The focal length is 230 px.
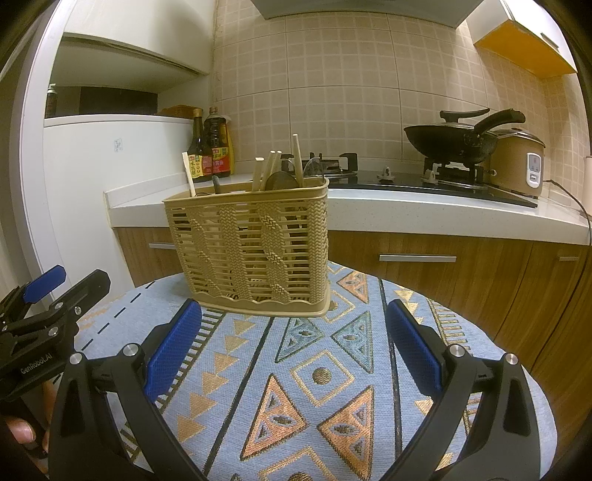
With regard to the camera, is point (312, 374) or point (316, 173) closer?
point (312, 374)

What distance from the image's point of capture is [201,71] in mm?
731

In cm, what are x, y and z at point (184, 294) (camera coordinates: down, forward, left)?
(8.1, 30.7, 16.6)

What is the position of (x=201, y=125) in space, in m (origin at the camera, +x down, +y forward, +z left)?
(-0.414, 0.694, 0.336)

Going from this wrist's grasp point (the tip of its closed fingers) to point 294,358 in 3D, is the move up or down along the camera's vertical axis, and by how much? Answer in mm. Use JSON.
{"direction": "down", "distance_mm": 76}

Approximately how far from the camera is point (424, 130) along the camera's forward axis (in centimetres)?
47.5

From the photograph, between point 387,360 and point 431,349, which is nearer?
point 431,349

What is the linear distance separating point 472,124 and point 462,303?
23.67 inches

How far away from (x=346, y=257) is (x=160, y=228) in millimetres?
379

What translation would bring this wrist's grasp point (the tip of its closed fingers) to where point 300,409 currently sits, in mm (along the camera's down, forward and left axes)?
(97, 16, -3)

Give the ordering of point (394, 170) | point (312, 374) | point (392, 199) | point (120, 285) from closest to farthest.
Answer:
1. point (312, 374)
2. point (392, 199)
3. point (120, 285)
4. point (394, 170)

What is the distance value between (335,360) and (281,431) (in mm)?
87

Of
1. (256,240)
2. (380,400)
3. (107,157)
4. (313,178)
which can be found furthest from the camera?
(107,157)

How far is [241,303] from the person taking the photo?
26.1 cm

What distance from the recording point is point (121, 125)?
1.422 feet

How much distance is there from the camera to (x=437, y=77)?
62.0 centimetres

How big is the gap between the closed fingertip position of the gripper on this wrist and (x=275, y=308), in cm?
13.5

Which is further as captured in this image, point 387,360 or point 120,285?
point 120,285

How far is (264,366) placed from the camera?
18.9 cm

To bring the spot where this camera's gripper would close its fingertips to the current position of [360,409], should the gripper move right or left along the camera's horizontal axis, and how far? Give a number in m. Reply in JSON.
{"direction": "right", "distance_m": 0.051}

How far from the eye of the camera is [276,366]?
0.19 metres

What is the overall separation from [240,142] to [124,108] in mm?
602

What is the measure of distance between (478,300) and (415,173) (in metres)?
0.61

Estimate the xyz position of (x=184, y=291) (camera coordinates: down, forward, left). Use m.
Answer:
(0.077, 0.315, 0.169)

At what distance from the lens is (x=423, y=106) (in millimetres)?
691

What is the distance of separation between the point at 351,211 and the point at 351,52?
80.8 cm

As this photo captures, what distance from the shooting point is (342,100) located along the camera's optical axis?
759 millimetres
